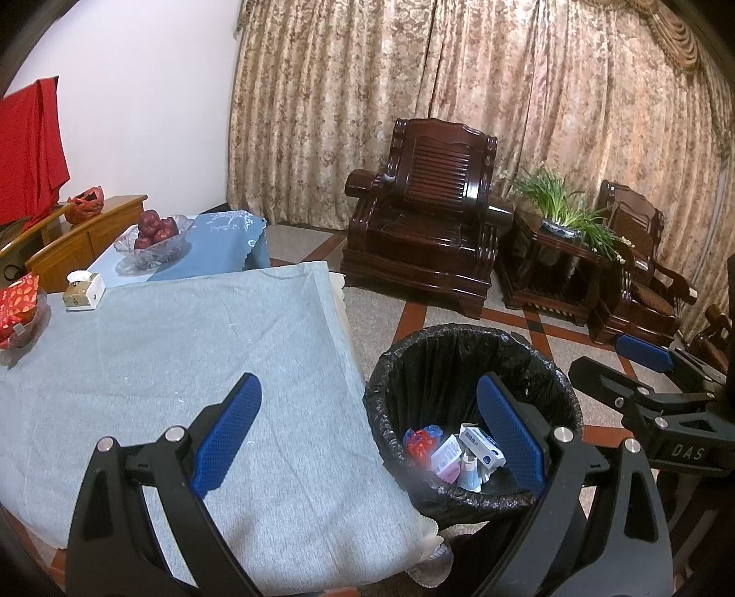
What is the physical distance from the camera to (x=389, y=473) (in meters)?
0.281

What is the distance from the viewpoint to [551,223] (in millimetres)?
1360

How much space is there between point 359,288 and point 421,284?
36.2 centimetres

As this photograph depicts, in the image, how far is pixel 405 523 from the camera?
23.4 centimetres

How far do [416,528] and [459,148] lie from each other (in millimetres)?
1964

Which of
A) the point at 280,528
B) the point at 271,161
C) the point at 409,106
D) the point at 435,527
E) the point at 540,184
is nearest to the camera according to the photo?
the point at 280,528

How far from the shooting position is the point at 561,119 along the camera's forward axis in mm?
1343

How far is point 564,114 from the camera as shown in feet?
4.307

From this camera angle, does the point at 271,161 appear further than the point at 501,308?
Yes

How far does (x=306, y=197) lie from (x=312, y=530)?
2367mm

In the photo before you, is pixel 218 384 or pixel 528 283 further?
pixel 528 283

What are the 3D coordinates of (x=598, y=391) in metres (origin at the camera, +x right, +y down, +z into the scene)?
(0.116, 0.046, 0.104)

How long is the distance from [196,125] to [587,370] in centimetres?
260.3

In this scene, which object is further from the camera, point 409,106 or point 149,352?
point 409,106

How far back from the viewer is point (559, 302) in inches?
58.12

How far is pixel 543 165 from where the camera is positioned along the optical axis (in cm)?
151.6

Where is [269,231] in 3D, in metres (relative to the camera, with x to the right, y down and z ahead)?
(-0.846, -0.594, 2.233)

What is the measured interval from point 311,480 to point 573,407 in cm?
39.9

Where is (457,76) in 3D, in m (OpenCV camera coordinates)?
(0.605, -1.553, 1.424)

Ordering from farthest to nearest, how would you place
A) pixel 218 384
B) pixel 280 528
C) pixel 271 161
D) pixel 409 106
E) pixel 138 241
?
pixel 271 161, pixel 409 106, pixel 138 241, pixel 218 384, pixel 280 528

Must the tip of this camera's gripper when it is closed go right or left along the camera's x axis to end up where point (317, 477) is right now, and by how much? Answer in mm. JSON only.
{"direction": "left", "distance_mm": 60}

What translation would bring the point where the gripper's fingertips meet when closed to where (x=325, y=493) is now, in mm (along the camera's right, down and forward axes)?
(-49, 179, 130)

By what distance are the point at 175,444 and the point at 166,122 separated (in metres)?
2.328

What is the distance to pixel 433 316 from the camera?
1430mm

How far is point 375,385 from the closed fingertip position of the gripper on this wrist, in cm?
24.8

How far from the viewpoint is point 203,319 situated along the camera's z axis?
471 millimetres

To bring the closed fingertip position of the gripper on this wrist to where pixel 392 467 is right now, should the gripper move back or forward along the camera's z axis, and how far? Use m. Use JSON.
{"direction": "forward", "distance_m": 0.148}
